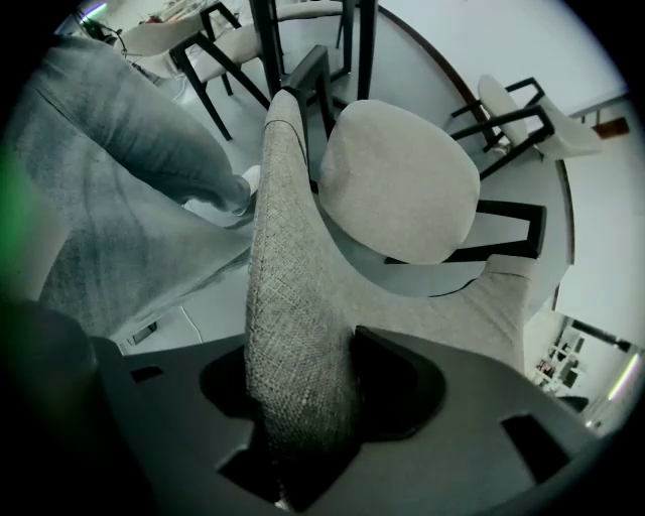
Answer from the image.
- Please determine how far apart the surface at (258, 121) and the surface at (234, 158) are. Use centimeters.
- approximately 28.9 centimetres
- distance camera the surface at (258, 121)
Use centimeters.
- approximately 72.9 centimetres
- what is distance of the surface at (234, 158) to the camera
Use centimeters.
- approximately 74.9 centimetres
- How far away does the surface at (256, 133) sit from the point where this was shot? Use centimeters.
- approximately 73.3 centimetres
